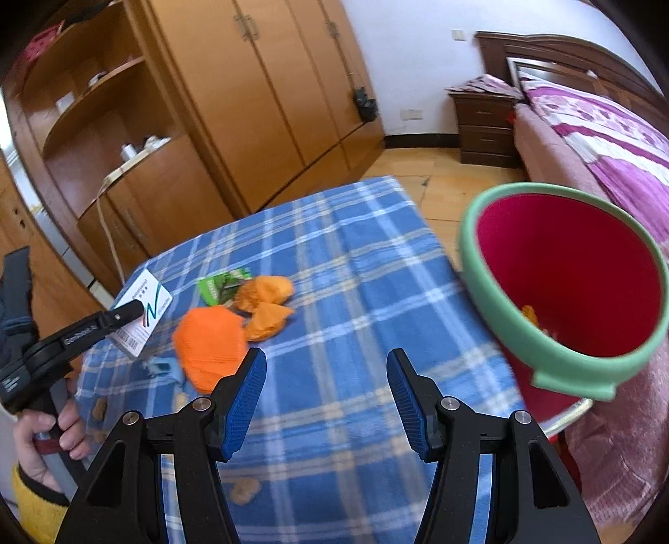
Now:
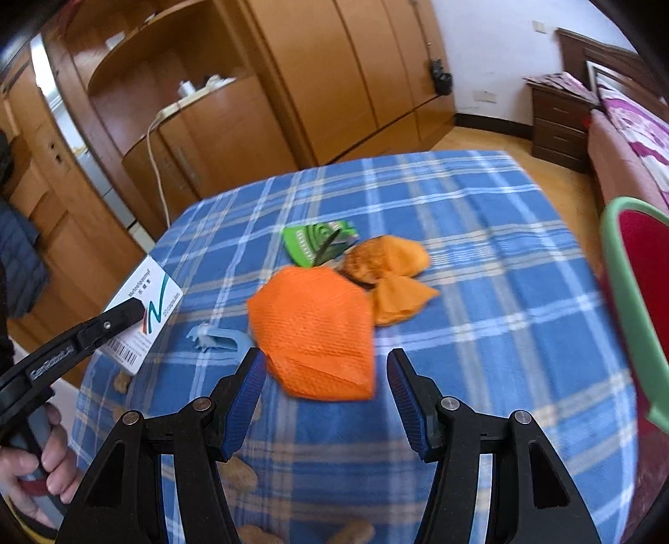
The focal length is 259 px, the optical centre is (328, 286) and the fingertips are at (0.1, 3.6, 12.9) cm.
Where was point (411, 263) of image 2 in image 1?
[275, 293]
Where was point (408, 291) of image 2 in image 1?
[273, 313]
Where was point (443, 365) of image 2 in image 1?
[299, 362]
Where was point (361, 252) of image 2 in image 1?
[242, 291]
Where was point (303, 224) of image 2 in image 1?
[216, 274]
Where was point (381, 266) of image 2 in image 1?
[257, 299]
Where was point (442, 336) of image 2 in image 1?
[300, 342]
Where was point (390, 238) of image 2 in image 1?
[261, 278]
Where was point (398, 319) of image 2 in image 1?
[267, 334]
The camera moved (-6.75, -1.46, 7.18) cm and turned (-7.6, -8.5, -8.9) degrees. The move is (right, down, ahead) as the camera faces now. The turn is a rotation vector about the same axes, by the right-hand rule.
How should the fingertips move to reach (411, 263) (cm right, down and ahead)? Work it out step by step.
Same point in image 1: (275, 293)
Lens distortion: small
With the camera's turn undone = (275, 293) rotated by (7.6, 8.5, 8.9) degrees = (316, 254)
Shift in x = 316 - 411 = -95 px
Pixels from centre = 316 - 328 = -12 px
Depth = (focal length * move right - pixels from centre * move ahead) / shift = (259 * (-6.75) - (-12) * 7.18) / (-95) = (-1748.25 - (-86.16)) / (-95) = -1662.09 / (-95) = 17.5 cm
Right of the camera ~ 5.8 cm
Down from the camera ~ -1.6 cm
From the fingertips = (right, down, depth) - fingertips = (5.8, -1.6, 17.5) - (0.1, 3.6, 12.9) = (5.7, -5.2, 4.6) cm
Would closing now pinch that exact spot? no
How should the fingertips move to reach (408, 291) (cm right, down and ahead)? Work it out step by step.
Same point in image 1: (273, 313)
Lens distortion: small
With the camera's turn undone = (273, 313) rotated by (7.6, 8.5, 8.9) degrees = (311, 273)
Shift in x = 311 - 408 = -97 px
Pixels from centre = 311 - 328 = -17 px
Depth = (focal length * move right - pixels from centre * move ahead) / shift = (259 * (-6.75) - (-17) * 7.18) / (-97) = (-1748.25 - (-122.06)) / (-97) = -1626.19 / (-97) = 16.8 cm
Right of the camera = (x - centre x) * depth / focal length = (408 - 328) * 16.8 / 259 = 5.2 cm
Down from the camera = (y - centre y) * depth / focal length = (291 - 286) * 16.8 / 259 = 0.3 cm
From the fingertips = (right, down, depth) - fingertips = (5.2, 0.3, 16.8) - (0.1, 3.6, 12.9) = (5.1, -3.3, 3.9) cm
Would closing now pinch that exact spot? no
